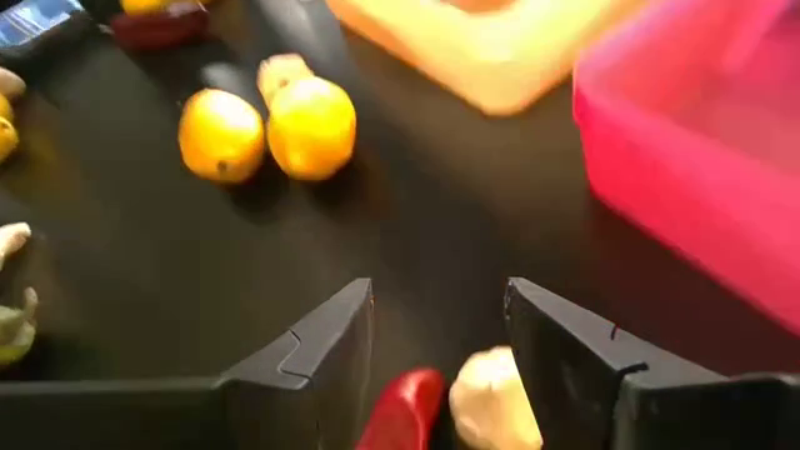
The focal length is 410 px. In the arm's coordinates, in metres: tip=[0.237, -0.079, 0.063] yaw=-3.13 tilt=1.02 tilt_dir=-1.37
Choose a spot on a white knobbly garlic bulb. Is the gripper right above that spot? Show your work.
White knobbly garlic bulb: at (490, 406)
Spot straight below the gripper: (477, 361)
Offset right in the image ≈ 0.003 m
Offset up in the image ≈ -0.017 m
Image right, in the arm's axes = (cos(yaw), sin(yaw)) = (cos(-3.13), sin(-3.13)) = (-1.000, -0.012)
Image up, in the arm's axes = (-sin(yaw), cos(yaw)) = (0.012, -1.000)
Move = offset right · image right + offset up · image up = 0.003 · (-1.000, -0.012) + (-0.017) · (0.012, -1.000) = (-0.003, 0.017) m
Goal = tip + move = (0.237, -0.079) + (-0.003, 0.017) = (0.234, -0.062) m
Distance to move = √((-0.003)² + 0.017²) = 0.017 m
Lined up (within 0.02 m)? 0.017 < 0.02, so yes
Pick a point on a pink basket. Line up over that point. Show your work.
Pink basket: at (688, 81)
Spot straight below the gripper: (477, 361)
Offset right in the image ≈ 0.119 m
Offset up in the image ≈ 0.130 m
Image right, in the arm's axes = (cos(yaw), sin(yaw)) = (cos(-3.13), sin(-3.13)) = (-1.000, -0.012)
Image up, in the arm's axes = (-sin(yaw), cos(yaw)) = (0.012, -1.000)
Move = offset right · image right + offset up · image up = 0.119 · (-1.000, -0.012) + 0.130 · (0.012, -1.000) = (-0.117, -0.131) m
Goal = tip + move = (0.237, -0.079) + (-0.117, -0.131) = (0.120, -0.210) m
Distance to move = √((-0.117)² + (-0.131)²) = 0.176 m
Lined up to begin with (within 0.02 m)? 0.176 ≥ 0.02, so no
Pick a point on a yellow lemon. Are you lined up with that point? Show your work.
Yellow lemon: at (313, 111)
Spot straight below the gripper: (477, 361)
Offset right in the image ≈ -0.074 m
Offset up in the image ≈ 0.136 m
Image right, in the arm's axes = (cos(yaw), sin(yaw)) = (cos(-3.13), sin(-3.13)) = (-1.000, -0.012)
Image up, in the arm's axes = (-sin(yaw), cos(yaw)) = (0.012, -1.000)
Move = offset right · image right + offset up · image up = -0.074 · (-1.000, -0.012) + 0.136 · (0.012, -1.000) = (0.076, -0.135) m
Goal = tip + move = (0.237, -0.079) + (0.076, -0.135) = (0.313, -0.214) m
Distance to move = √(0.076² + (-0.135)²) = 0.155 m
Lined up (within 0.02 m)? 0.155 ≥ 0.02, so no
